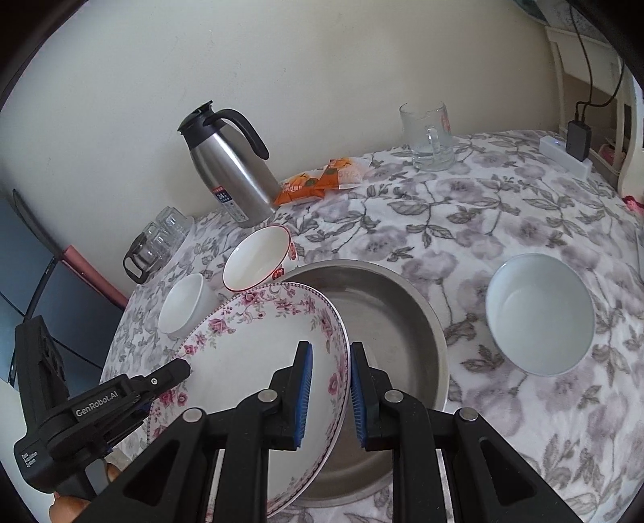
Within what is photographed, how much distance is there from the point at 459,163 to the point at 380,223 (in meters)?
0.197

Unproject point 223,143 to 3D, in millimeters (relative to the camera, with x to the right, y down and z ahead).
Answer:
(-191, -259, 375)

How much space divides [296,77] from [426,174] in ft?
1.111

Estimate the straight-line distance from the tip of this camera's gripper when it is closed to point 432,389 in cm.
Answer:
8.4

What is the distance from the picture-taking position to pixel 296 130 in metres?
0.485

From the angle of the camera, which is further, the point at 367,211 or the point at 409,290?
the point at 367,211

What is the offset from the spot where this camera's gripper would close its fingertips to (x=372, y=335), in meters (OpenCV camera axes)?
(0.041, 0.011, 0.089)

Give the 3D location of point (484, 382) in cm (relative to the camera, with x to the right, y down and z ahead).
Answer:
(14.4, 9.0, 17.8)

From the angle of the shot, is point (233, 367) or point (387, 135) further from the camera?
point (387, 135)

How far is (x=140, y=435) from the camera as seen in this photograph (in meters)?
0.269

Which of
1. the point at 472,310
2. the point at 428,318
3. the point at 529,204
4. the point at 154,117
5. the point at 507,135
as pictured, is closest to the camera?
the point at 428,318

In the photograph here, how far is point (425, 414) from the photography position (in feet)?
0.215

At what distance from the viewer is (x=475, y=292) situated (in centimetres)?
23.0

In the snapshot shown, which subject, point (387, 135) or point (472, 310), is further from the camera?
point (387, 135)

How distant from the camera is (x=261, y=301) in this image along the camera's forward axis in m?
0.201

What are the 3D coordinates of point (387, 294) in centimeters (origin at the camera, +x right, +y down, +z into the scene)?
(5.5, 0.9, 21.7)

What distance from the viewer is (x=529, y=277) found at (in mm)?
176

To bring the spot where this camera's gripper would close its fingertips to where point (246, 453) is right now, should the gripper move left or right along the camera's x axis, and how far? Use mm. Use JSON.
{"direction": "left", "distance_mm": 22}

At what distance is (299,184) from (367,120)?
220 millimetres

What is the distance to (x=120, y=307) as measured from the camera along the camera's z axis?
1223mm

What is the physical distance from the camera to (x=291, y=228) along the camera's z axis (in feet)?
1.357

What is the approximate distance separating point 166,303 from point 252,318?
27.2cm

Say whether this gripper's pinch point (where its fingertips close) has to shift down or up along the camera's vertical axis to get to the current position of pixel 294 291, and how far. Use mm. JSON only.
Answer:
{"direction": "up", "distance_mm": 30}

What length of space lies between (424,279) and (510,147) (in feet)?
1.186

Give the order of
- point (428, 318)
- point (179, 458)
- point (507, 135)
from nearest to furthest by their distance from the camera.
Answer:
point (179, 458) < point (428, 318) < point (507, 135)

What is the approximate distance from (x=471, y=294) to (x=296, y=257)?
0.721 feet

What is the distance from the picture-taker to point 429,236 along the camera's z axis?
0.296m
